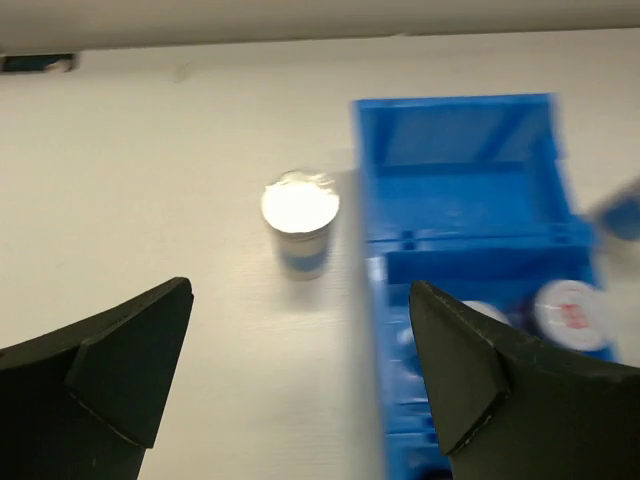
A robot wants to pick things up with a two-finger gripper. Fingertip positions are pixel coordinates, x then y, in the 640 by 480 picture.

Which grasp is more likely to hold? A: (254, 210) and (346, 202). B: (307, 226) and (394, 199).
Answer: A

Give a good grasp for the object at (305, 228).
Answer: [[253, 220], [348, 212]]

